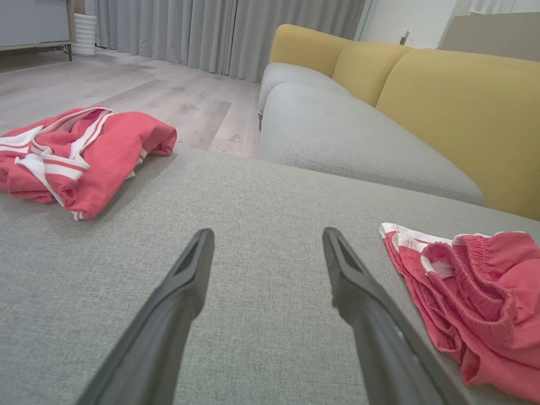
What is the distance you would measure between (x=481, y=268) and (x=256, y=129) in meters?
1.698

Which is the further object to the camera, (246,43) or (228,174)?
(246,43)

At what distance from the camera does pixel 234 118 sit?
6.370ft

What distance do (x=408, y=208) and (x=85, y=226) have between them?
393 millimetres

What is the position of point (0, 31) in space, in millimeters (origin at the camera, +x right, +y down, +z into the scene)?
(-1678, -1068, 1630)

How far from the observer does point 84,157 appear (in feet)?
0.850

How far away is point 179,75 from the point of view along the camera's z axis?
2851 mm

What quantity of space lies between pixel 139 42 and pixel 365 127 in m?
3.506

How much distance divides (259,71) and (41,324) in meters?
3.724

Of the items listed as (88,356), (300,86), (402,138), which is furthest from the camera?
(300,86)

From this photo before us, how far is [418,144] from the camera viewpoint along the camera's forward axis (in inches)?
34.39

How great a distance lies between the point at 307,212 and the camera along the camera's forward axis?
32.3 centimetres

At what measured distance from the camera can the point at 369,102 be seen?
168.6 cm

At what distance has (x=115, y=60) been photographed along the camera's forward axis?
284.0 centimetres

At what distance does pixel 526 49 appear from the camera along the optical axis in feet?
3.486

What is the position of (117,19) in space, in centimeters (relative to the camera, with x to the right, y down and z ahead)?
(-176.8, -212.8, 318.4)

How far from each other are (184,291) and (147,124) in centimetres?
30.1

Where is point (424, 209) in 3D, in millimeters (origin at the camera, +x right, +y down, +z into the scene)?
(230, 11, 406)

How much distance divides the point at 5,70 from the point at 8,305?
2487 millimetres

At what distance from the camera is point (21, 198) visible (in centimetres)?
23.8

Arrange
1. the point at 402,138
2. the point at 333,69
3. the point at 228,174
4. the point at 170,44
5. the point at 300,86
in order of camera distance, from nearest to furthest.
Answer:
the point at 228,174, the point at 402,138, the point at 300,86, the point at 333,69, the point at 170,44

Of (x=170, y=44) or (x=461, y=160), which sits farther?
(x=170, y=44)

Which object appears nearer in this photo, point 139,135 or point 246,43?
point 139,135
